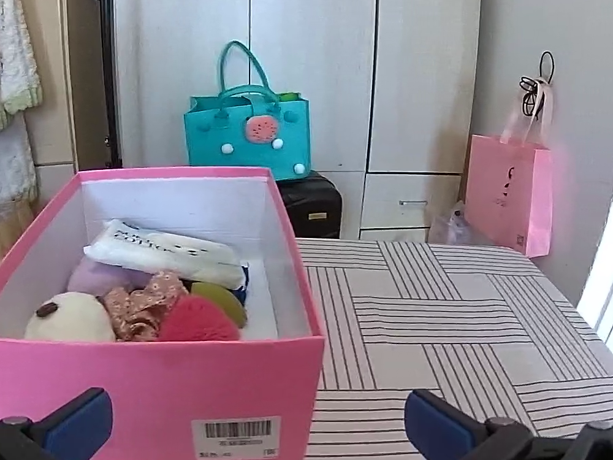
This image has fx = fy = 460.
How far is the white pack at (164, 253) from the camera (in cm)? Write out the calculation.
Actual size ≈ 12.9 cm
Opposite edges: (94, 238), (243, 271)
Size in the image = √((243 - 94)² + (271 - 238)²) = 153 px
Depth = focal length · actual size / size in the image = 460 · 12.9 / 153 = 38.8 cm
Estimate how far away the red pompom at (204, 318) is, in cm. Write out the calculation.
Actual size ≈ 4.9 cm
Opposite edges: (163, 318), (230, 318)
Size in the image = 230 - 163 = 67 px
Depth = focal length · actual size / size in the image = 460 · 4.9 / 67 = 33.6 cm
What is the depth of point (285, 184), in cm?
107.4
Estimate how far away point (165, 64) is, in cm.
103.0
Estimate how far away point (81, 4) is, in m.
1.073
